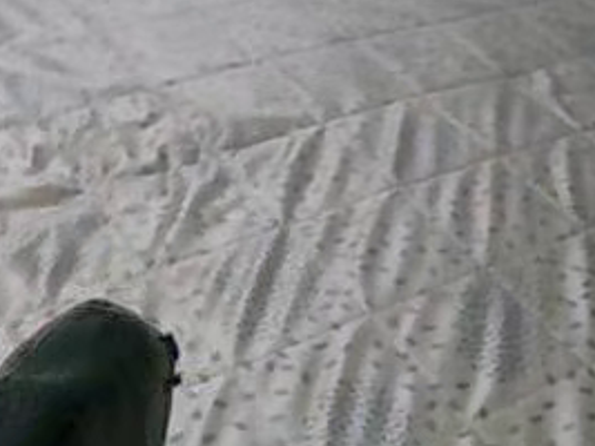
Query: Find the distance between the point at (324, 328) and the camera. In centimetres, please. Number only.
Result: 54.7
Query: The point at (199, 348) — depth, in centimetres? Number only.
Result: 53.0
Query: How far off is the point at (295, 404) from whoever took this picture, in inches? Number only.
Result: 19.8
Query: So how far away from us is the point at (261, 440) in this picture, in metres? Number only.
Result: 0.483
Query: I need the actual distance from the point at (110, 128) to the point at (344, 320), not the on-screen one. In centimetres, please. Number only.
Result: 24.8
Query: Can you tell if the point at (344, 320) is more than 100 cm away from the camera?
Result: No
